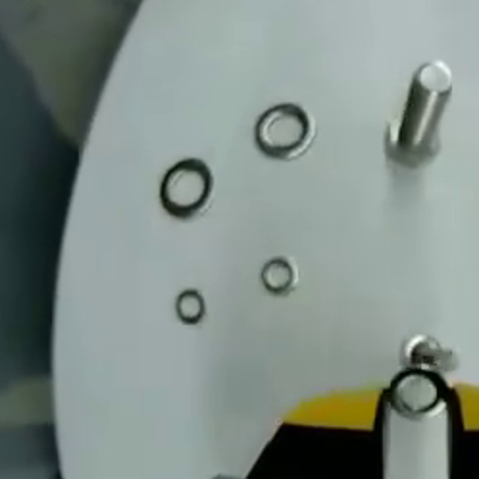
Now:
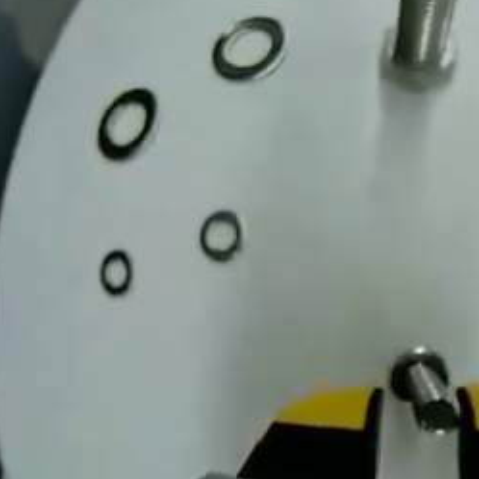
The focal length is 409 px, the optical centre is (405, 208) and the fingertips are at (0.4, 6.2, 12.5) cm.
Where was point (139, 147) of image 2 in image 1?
[200, 207]
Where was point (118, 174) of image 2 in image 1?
[182, 228]
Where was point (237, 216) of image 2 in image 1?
[289, 260]
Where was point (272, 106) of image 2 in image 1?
[307, 178]
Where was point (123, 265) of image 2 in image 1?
[196, 301]
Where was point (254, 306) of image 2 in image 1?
[304, 330]
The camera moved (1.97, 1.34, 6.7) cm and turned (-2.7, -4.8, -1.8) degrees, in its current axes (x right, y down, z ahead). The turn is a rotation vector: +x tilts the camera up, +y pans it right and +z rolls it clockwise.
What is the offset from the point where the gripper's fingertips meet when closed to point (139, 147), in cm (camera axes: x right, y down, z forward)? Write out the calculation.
In image 1: (200, 207)
Lens distortion: too large to triangulate
Estimated depth ≈ 15.2 cm
Right of the camera ≈ -11.8 cm
Down from the camera ≈ -2.7 cm
Offset = (right, down, depth) - fingertips = (-11.8, -2.7, 15.2) - (0.4, 6.2, 12.5) = (-12.2, -8.9, 2.7) cm
Would closing now pinch that exact spot? no
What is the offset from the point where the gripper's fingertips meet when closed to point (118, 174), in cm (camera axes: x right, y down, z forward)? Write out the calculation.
In image 1: (182, 228)
Lens distortion: too large to triangulate
Estimated depth ≈ 14.9 cm
Right of the camera ≈ -12.8 cm
Down from the camera ≈ -1.5 cm
Offset = (right, down, depth) - fingertips = (-12.8, -1.5, 14.9) - (0.4, 6.2, 12.5) = (-13.2, -7.7, 2.4) cm
Would closing now pinch that exact spot? no
